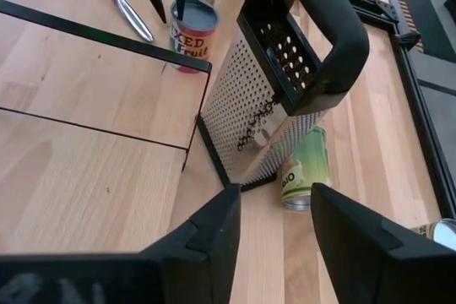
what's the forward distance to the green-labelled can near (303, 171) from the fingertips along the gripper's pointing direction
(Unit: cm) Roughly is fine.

approx. 21 cm

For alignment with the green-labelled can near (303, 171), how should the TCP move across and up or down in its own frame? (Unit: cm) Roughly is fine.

5 cm to the right, 9 cm down

